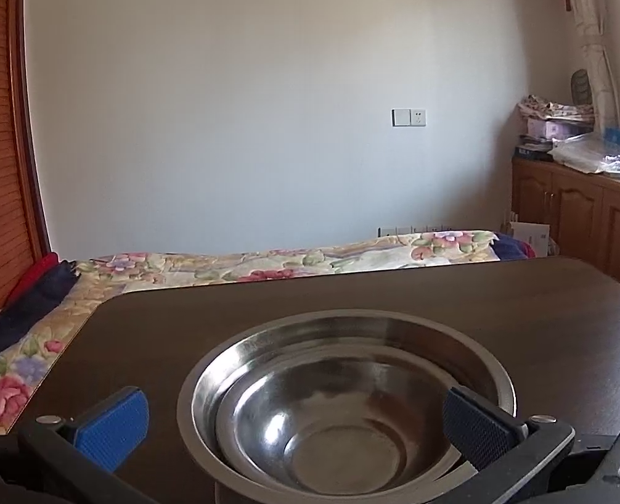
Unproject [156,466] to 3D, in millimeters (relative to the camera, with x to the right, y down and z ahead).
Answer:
(-103, 143, 274)

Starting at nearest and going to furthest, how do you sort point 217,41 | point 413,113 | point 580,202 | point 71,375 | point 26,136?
1. point 71,375
2. point 26,136
3. point 580,202
4. point 217,41
5. point 413,113

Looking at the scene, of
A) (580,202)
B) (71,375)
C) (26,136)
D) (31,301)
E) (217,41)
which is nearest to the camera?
(71,375)

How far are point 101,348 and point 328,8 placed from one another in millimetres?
2039

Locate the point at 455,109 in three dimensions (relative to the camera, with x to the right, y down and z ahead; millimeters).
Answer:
(736, -731, 2185)

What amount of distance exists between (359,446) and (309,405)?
40 millimetres

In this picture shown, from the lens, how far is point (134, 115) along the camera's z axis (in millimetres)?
2053

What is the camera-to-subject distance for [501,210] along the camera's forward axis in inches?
92.50

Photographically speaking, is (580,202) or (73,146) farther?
(73,146)

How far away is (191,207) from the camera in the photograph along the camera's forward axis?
220.8 cm

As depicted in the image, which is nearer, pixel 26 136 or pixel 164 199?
pixel 26 136

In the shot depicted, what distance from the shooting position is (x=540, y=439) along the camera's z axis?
3.25 inches

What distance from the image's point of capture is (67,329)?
93.0 centimetres

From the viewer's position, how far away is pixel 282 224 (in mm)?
2274

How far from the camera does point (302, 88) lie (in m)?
2.099

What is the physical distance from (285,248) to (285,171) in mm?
384

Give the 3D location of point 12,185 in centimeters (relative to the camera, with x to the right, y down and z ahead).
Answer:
(-83.8, -20.2, 109.8)

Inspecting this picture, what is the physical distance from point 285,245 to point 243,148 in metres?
0.526

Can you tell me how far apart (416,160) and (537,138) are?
636 millimetres

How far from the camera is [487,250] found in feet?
4.679

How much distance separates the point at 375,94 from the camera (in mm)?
2137

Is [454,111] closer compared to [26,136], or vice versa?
[26,136]

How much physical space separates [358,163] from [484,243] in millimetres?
912
